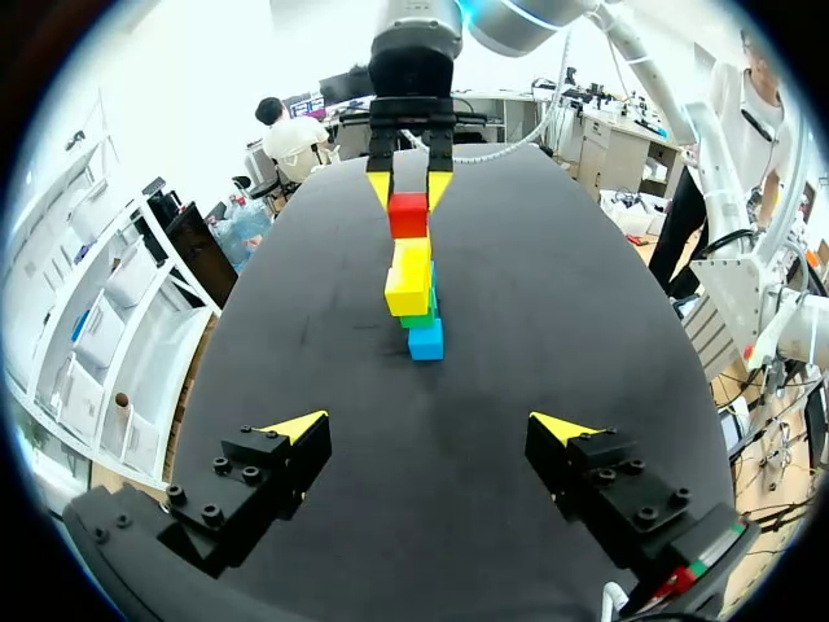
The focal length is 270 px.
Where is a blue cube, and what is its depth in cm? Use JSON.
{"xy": [424, 340], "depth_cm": 24.8}
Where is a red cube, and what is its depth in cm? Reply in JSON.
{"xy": [407, 206], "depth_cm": 20.5}
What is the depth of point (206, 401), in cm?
25.5
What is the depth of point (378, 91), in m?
0.177
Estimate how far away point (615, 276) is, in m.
0.313
